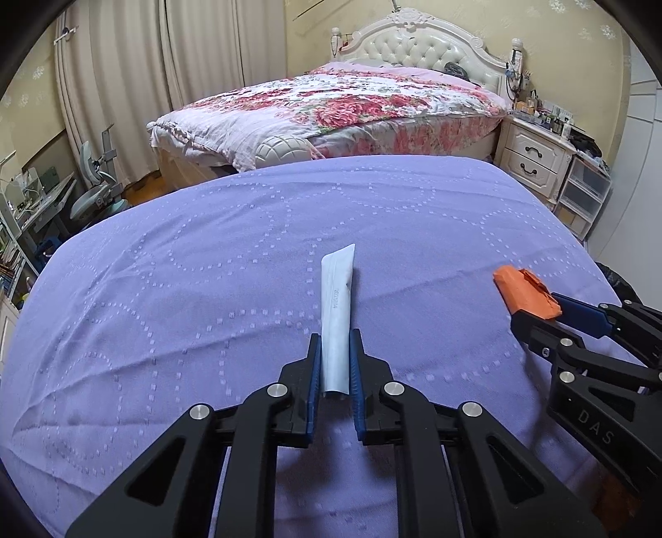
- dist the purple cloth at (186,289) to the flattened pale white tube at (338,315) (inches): 4.5
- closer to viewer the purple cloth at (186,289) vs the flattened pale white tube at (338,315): flattened pale white tube
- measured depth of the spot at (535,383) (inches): 4.1
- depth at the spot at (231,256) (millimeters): 182
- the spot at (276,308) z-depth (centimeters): 15.0
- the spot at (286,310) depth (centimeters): 14.8
